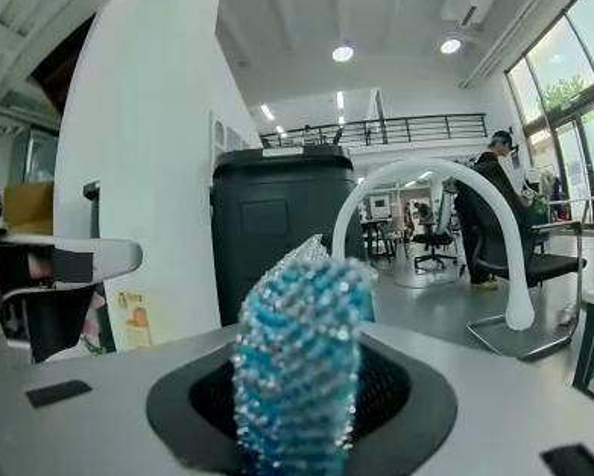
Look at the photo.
**Question:** What's the range from the camera to pixel column 180, row 256?
**Answer:** approx. 0.56 metres

**Question:** What's the range from the camera to pixel column 451, row 60?
**Answer:** approx. 4.05 metres

**Question:** What's the range from the camera to pixel column 251, row 139?
**Answer:** approx. 3.25 metres

**Question:** What's the range from the camera to pixel column 462, row 55?
**Answer:** approx. 3.82 metres

**Question:** What's the range from the camera to pixel column 380, row 17?
**Answer:** approx. 3.22 metres

**Question:** What's the range from the camera to pixel column 385, row 136?
**Answer:** approx. 5.11 metres

**Question:** For this image, determine the depth of pixel column 331, row 85.
**Answer:** approx. 4.89 metres

